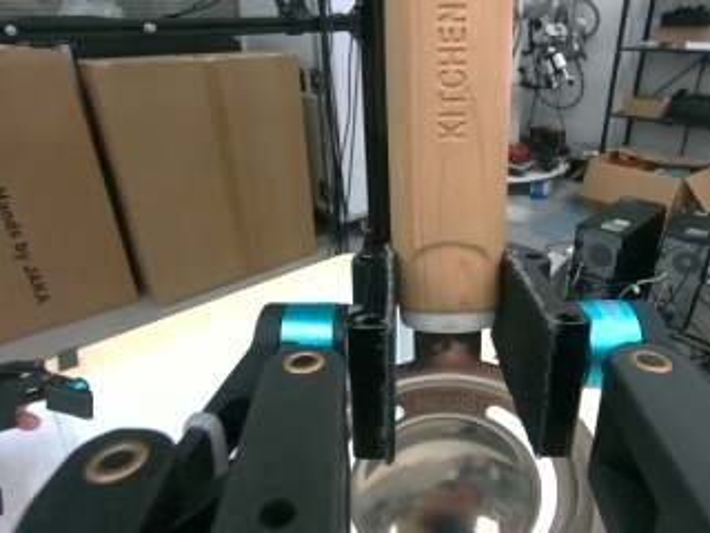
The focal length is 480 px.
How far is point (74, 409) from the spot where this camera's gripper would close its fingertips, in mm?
409

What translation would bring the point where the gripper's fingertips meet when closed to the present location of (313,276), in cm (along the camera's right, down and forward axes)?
(-8.1, 0.9, 65.8)

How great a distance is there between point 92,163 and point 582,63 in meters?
2.768

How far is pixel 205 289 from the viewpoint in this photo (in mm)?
2033

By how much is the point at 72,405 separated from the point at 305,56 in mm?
2071

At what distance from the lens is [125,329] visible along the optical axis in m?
1.795

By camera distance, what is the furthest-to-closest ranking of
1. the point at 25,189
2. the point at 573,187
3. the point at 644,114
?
the point at 573,187 > the point at 644,114 > the point at 25,189

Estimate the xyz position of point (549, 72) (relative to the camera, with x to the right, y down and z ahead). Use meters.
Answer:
(1.106, -1.105, 2.647)

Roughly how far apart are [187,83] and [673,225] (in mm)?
1758

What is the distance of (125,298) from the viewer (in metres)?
1.938

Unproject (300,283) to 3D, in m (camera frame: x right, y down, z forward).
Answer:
(-0.081, 0.026, 0.752)

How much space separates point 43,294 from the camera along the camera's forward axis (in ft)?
5.805

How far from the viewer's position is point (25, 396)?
413 mm

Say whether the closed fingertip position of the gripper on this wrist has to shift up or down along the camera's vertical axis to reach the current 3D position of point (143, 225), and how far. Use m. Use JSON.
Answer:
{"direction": "up", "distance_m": 0.155}

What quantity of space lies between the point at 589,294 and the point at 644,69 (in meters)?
1.901

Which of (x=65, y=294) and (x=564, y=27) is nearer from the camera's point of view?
(x=65, y=294)

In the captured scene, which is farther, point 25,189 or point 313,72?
point 313,72

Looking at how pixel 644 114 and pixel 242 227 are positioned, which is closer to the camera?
pixel 242 227

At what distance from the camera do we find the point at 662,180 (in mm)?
2103

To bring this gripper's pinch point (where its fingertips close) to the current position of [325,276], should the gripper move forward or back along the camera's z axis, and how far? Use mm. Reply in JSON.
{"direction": "forward", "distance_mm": 654}

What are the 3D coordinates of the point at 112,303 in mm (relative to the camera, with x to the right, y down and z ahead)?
(-917, 140, 1913)

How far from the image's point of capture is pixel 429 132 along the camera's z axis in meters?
0.090

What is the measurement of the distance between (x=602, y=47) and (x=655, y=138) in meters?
0.640

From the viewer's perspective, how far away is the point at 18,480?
452 millimetres

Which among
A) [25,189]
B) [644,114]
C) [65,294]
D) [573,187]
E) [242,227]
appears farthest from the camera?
[573,187]

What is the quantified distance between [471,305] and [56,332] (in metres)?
2.049

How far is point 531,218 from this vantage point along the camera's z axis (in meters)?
2.533
